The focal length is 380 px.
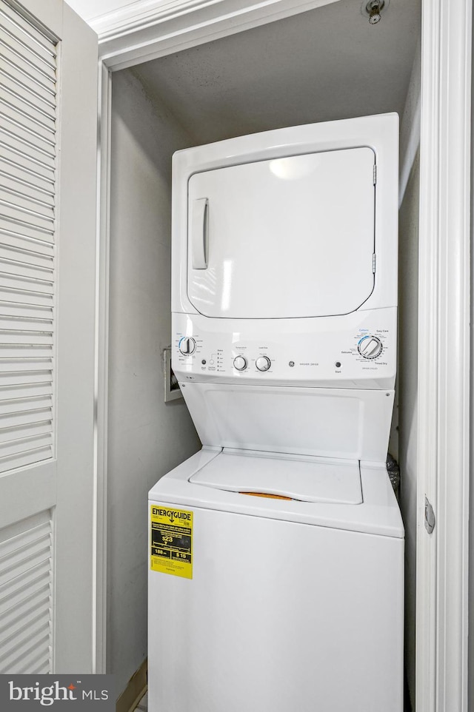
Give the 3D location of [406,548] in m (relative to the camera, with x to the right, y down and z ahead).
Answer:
(0.61, 0.69, 1.35)

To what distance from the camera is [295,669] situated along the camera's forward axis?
1.01 meters

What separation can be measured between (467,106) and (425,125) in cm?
17

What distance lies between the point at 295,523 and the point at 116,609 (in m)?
0.82

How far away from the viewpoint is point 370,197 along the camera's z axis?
1133 mm

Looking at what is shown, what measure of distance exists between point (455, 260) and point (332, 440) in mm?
799

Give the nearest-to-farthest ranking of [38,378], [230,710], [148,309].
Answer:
[38,378] → [230,710] → [148,309]

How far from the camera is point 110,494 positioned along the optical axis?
1.32 meters

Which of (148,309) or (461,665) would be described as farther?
(148,309)

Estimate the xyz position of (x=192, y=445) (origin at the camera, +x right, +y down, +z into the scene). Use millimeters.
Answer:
(-228, 465, 1942)

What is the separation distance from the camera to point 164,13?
3.30ft

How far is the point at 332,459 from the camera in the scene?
1.37m

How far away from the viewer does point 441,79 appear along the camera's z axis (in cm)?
77

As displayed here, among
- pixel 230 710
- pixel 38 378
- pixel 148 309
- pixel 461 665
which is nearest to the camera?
pixel 461 665

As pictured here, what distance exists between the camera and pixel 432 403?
0.79 metres

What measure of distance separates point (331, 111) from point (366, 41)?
41 centimetres

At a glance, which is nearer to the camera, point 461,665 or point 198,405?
point 461,665

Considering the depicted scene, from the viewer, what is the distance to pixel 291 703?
1019 millimetres

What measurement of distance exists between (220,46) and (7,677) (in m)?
1.90

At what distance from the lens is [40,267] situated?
902 millimetres

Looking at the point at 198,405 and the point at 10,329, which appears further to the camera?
the point at 198,405

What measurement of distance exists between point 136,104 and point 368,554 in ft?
5.64

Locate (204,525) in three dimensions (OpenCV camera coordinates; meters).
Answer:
(-0.09, 0.50, 1.10)
